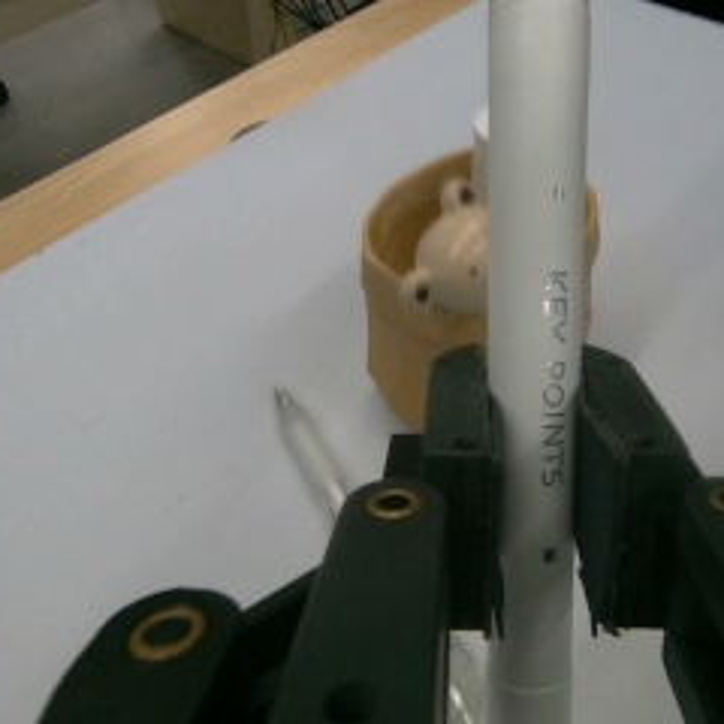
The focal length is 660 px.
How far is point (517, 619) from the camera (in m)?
0.095
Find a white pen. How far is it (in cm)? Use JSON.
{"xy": [538, 303], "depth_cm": 8.6}
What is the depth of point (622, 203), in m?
0.324
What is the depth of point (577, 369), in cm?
8.9
